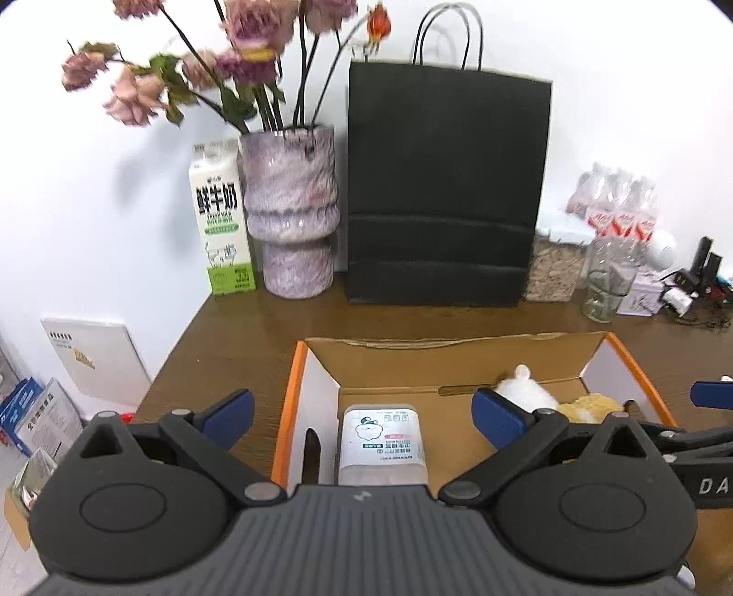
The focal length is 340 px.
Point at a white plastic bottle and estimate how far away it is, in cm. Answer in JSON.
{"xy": [383, 452], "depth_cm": 23.9}
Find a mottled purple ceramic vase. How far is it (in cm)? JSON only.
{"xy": [291, 193], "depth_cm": 40.0}
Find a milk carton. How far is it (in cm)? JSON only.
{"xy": [215, 168], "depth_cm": 41.0}
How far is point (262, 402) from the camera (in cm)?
33.6
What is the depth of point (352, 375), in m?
0.333
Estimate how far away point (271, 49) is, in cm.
24.7
